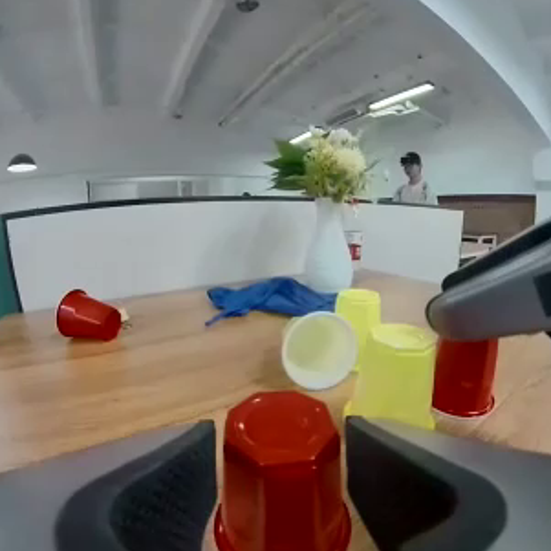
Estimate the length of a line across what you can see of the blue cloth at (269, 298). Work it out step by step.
True size ≈ 20.3 cm
Opposite edges: (214, 304), (322, 293)
Size in the image = sqrt((322 - 214)^2 + (304 - 293)^2) = 109 px
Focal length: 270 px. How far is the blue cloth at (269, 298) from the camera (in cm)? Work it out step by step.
Distance from the camera = focal length * true size / size in the image = 270 * 20.3 / 109 = 50.3 cm
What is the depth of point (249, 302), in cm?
48.4
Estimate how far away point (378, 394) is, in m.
0.180
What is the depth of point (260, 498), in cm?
8.7
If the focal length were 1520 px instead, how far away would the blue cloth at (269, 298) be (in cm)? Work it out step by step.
Distance from the camera = focal length * true size / size in the image = 1520 * 20.3 / 109 = 283.1 cm
